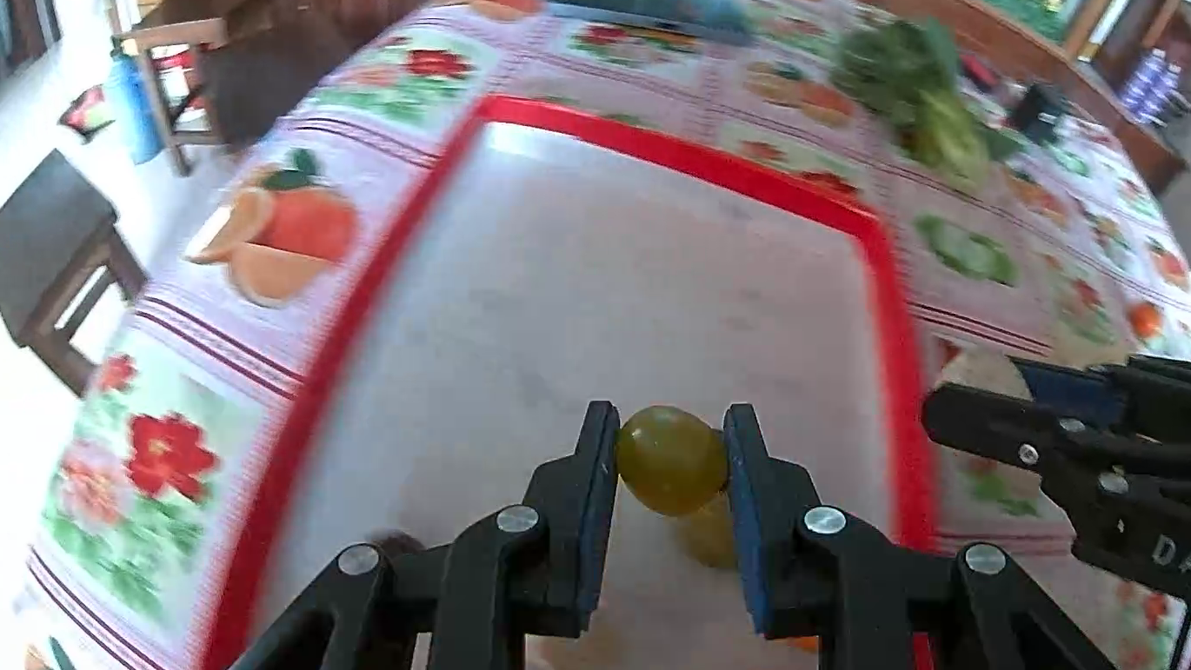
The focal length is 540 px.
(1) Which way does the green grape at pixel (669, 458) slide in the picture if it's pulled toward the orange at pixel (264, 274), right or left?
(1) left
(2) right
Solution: (1)
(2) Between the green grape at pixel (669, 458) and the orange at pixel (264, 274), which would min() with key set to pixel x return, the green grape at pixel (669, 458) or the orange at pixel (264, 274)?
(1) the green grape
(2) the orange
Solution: (2)
